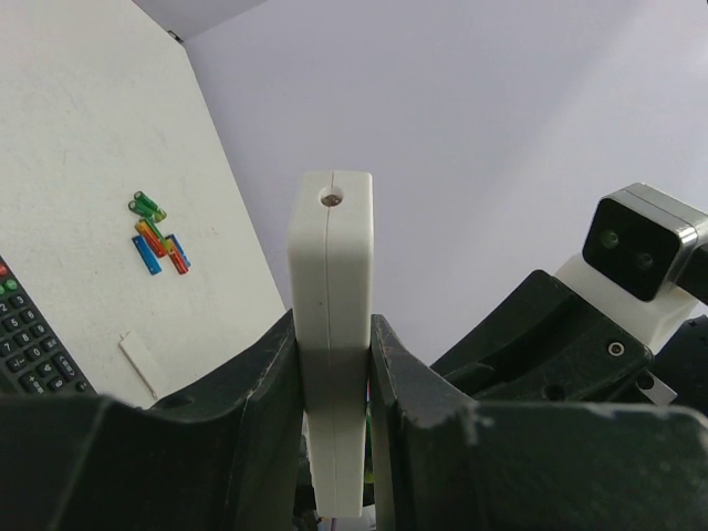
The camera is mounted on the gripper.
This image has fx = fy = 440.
distance from camera to the surface at 19,353	0.255 metres
distance from camera to the surface at 63,115	0.405 metres
distance from camera to the surface at 99,111	0.466 metres
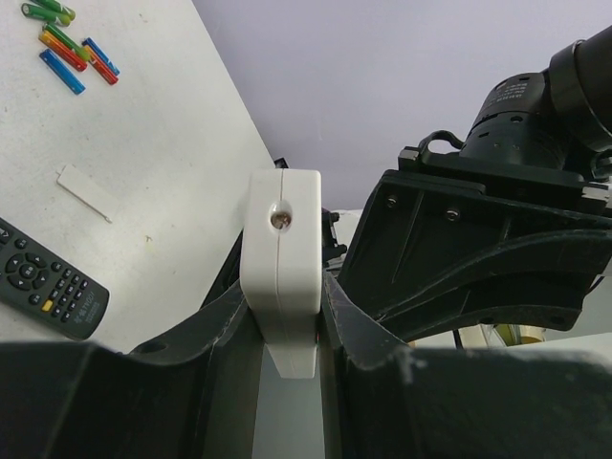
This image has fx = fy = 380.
distance from camera to the surface at 275,420	0.523 metres
distance from camera to the surface at 475,317	0.185 metres
distance from camera to the surface at 304,71	0.716 metres
